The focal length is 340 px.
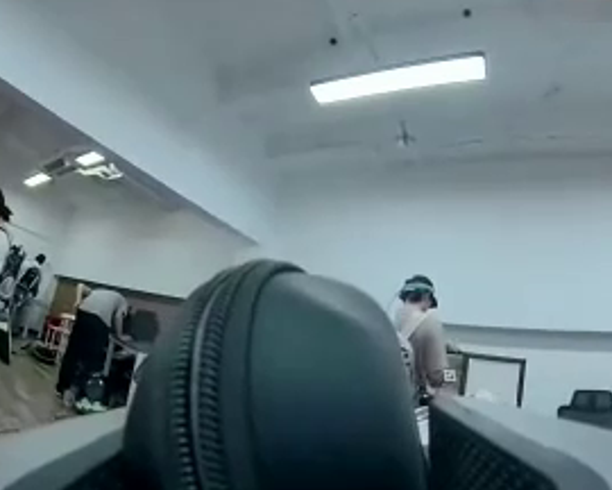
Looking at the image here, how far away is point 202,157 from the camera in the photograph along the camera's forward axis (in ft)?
9.91

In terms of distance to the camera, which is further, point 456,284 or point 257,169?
point 257,169

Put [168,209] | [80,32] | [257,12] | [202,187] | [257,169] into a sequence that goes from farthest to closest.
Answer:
[168,209], [257,169], [202,187], [257,12], [80,32]

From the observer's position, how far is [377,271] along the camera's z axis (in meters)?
3.25

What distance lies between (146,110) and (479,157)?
306.8cm

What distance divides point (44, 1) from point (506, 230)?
4.02 m

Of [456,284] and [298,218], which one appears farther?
[298,218]

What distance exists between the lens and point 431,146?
10.243ft

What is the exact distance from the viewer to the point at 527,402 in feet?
7.88

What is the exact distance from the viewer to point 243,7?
7.847ft

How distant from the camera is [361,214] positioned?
3504mm

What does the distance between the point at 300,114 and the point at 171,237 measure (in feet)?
8.99

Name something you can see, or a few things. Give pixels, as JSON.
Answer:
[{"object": "case", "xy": [289, 438]}]

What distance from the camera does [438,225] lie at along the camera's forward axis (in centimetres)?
311.8

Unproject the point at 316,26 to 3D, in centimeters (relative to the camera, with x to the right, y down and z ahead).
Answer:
(8.2, -175.5, 245.2)

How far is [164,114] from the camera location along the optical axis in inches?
103.30

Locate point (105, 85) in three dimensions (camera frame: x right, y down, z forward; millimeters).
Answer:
(-1458, -1154, 2135)

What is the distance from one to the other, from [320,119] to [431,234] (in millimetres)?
1606
